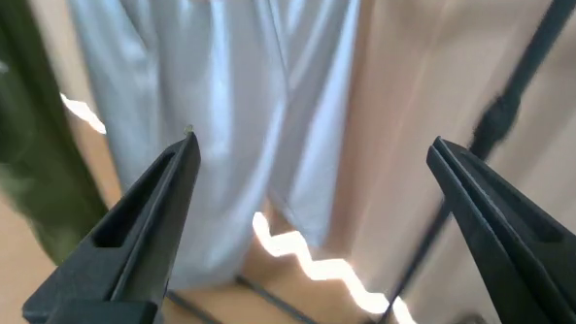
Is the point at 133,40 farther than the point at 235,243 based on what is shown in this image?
No

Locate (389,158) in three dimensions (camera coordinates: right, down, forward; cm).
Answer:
(22.1, -0.7, 68.2)

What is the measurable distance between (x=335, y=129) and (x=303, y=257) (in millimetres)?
492

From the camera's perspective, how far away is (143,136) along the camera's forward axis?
20.51 inches

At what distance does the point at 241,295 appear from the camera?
2.885 ft

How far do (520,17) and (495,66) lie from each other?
0.074 meters

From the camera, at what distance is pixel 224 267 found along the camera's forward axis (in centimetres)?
74.9

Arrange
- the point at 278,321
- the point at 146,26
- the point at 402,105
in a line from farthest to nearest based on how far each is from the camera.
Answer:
the point at 278,321, the point at 402,105, the point at 146,26

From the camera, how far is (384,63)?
583 mm

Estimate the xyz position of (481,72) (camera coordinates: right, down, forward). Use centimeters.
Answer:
(32.1, -14.9, 51.1)

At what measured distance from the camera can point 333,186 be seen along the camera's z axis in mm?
718

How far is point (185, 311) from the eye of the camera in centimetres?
83.3

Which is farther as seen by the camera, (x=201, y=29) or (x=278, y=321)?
(x=278, y=321)

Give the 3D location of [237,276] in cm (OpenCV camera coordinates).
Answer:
(-14.7, 33.7, 92.0)

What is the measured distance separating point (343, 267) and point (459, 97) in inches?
23.92

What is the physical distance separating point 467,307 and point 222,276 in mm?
614

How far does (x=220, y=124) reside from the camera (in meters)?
0.555

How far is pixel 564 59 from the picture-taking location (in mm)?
449

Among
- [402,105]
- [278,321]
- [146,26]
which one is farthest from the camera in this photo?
[278,321]

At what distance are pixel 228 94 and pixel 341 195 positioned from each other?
0.411 m

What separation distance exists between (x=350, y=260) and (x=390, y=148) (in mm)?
407

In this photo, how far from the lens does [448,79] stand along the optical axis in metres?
0.543
